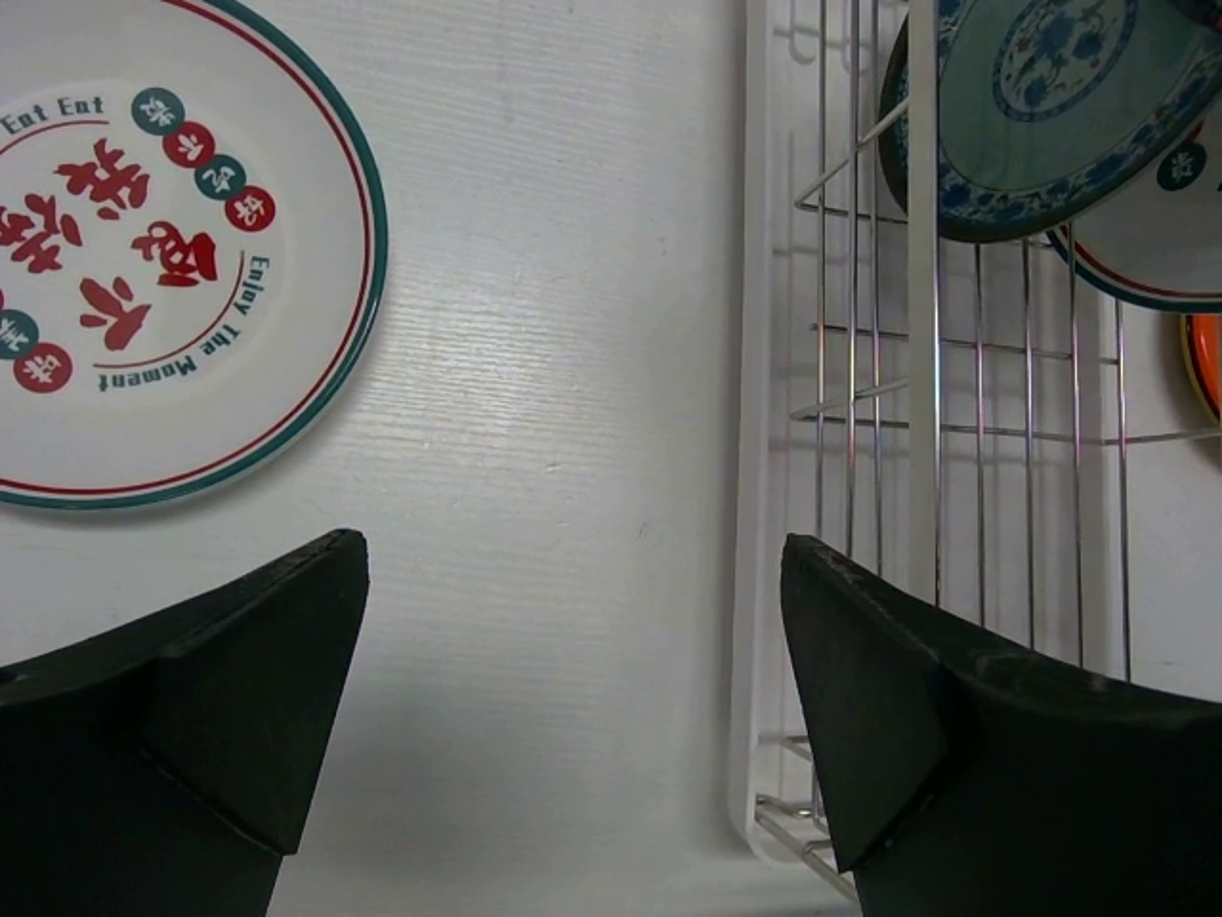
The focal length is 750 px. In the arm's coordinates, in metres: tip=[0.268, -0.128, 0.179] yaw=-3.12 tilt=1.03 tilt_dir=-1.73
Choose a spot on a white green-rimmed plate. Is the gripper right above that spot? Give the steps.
White green-rimmed plate: pixel (193, 218)
Where the gripper would land: (472, 551)
Gap right in the image: about -0.111 m
Gap up in the image: about 0.126 m
Image right, in the arm's axes = (cos(yaw), sin(yaw)) = (cos(-3.12), sin(-3.12)) = (-1.000, -0.022)
Image up, in the arm's axes = (-sin(yaw), cos(yaw)) = (0.022, -1.000)
Move = gap right * image right + gap up * image up = -0.111 * (-1.000, -0.022) + 0.126 * (0.022, -1.000) = (0.114, -0.124) m
Goal = tip + move = (0.268, -0.128) + (0.114, -0.124) = (0.382, -0.252) m
Distance to move = sqrt(0.114^2 + (-0.124)^2) = 0.168 m
Lined up (within 0.02 m)? 0.168 >= 0.02, so no
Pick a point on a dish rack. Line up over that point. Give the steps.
Dish rack: pixel (986, 428)
Where the gripper would land: (472, 551)
Gap right in the image: about 0.248 m
Gap up in the image: about 0.060 m
Image right, in the arm's axes = (cos(yaw), sin(yaw)) = (cos(-3.12), sin(-3.12)) = (-1.000, -0.022)
Image up, in the arm's axes = (-sin(yaw), cos(yaw)) = (0.022, -1.000)
Move = gap right * image right + gap up * image up = 0.248 * (-1.000, -0.022) + 0.060 * (0.022, -1.000) = (-0.247, -0.065) m
Goal = tip + move = (0.268, -0.128) + (-0.247, -0.065) = (0.021, -0.193) m
Distance to move = sqrt((-0.247)^2 + (-0.065)^2) = 0.255 m
Lined up already (within 0.02 m)? 0.255 >= 0.02, so no
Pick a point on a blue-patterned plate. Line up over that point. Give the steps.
Blue-patterned plate: pixel (1062, 94)
Where the gripper would land: (472, 551)
Gap right in the image: about 0.210 m
Gap up in the image: about 0.174 m
Image right, in the arm's axes = (cos(yaw), sin(yaw)) = (cos(-3.12), sin(-3.12)) = (-1.000, -0.022)
Image up, in the arm's axes = (-sin(yaw), cos(yaw)) = (0.022, -1.000)
Move = gap right * image right + gap up * image up = 0.210 * (-1.000, -0.022) + 0.174 * (0.022, -1.000) = (-0.206, -0.179) m
Goal = tip + move = (0.268, -0.128) + (-0.206, -0.179) = (0.062, -0.307) m
Distance to move = sqrt((-0.206)^2 + (-0.179)^2) = 0.273 m
Lined up already (within 0.02 m)? 0.273 >= 0.02, so no
